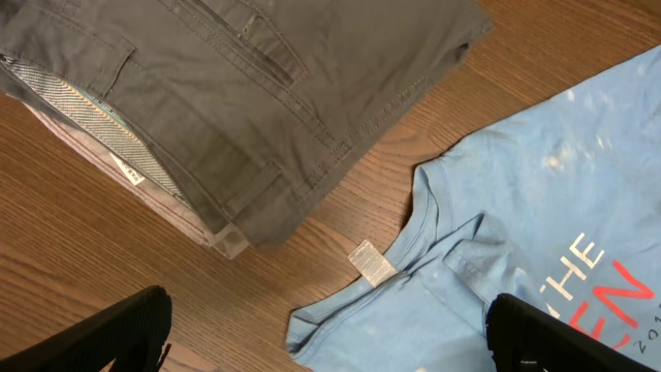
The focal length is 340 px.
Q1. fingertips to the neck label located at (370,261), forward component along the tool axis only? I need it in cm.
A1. 18.5

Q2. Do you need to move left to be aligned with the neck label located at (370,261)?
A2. No

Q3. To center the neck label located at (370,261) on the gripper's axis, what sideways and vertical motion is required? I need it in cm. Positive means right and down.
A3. 3.7, 13.3

